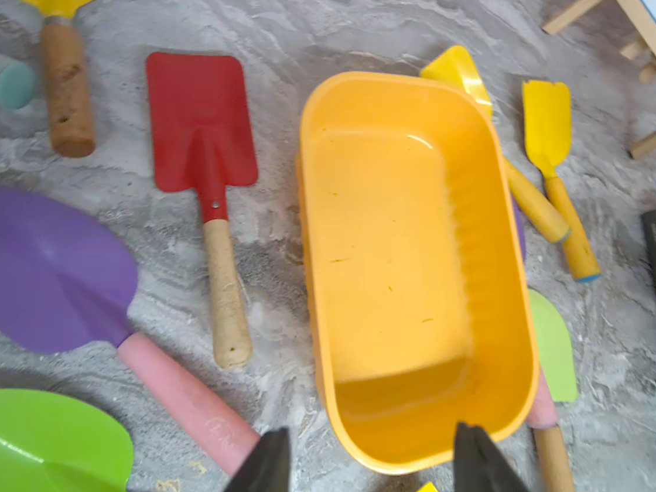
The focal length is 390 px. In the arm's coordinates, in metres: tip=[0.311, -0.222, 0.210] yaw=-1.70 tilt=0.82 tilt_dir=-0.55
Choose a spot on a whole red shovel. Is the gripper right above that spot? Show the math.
Whole red shovel: at (200, 128)
Going straight down, the gripper lands at: (254, 370)
Gap right in the image ≈ -0.049 m
Gap up in the image ≈ 0.155 m
Image right, in the arm's axes = (cos(yaw), sin(yaw)) = (cos(-1.70), sin(-1.70)) = (-0.129, -0.992)
Image up, in the arm's axes = (-sin(yaw), cos(yaw)) = (0.992, -0.129)
Move = gap right · image right + gap up · image up = -0.049 · (-0.129, -0.992) + 0.155 · (0.992, -0.129) = (0.160, 0.029) m
New position = tip + move = (0.311, -0.222) + (0.160, 0.029) = (0.471, -0.193) m
Length of the move = √(0.160² + 0.029²) = 0.163 m
Lined up (within 0.02 m)? 0.163 ≥ 0.02, so no
